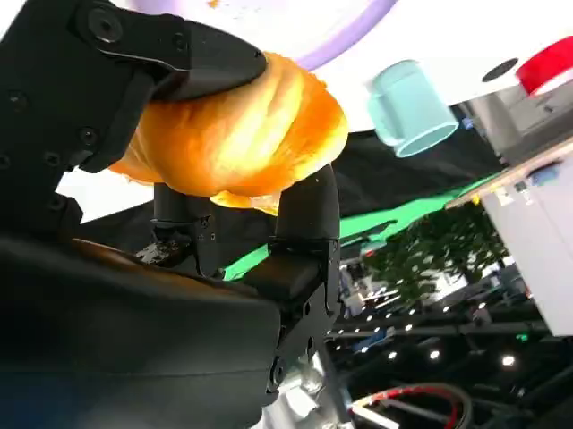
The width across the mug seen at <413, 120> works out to 8.1 cm.
